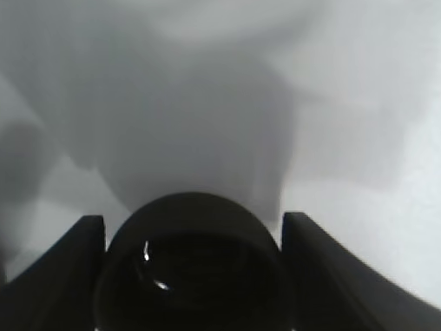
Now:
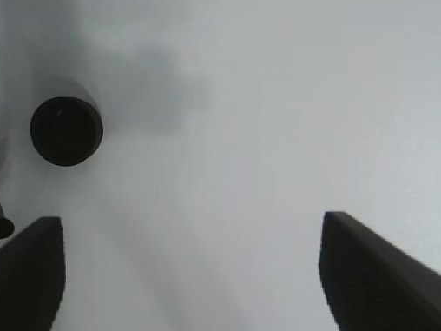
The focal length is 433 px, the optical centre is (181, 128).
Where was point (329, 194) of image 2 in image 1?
out of view
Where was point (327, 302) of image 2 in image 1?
on the gripper
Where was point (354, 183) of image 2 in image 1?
out of view
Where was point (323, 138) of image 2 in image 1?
out of view
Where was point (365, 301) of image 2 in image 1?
on the gripper
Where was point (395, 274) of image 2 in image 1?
on the gripper
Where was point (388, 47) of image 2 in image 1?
out of view
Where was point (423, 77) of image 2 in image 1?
out of view
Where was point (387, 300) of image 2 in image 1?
on the gripper
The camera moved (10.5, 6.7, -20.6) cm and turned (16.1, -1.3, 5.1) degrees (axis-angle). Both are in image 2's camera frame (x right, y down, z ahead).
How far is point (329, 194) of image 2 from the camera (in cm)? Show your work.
Same point in image 1: out of view, so can't triangulate
Depth by eye ≈ 31.1 cm
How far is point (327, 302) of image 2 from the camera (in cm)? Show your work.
Same point in image 1: it moves with the camera, so can't triangulate
Depth by eye ≈ 8.6 cm
